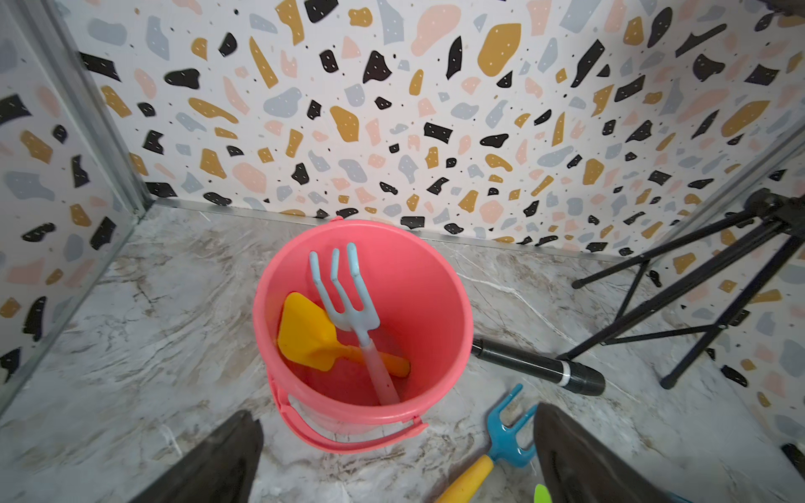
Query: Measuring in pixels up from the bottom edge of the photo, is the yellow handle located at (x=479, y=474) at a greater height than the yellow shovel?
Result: no
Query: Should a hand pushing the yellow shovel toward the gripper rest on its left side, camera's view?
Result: yes
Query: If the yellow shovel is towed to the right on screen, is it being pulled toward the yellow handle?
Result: yes
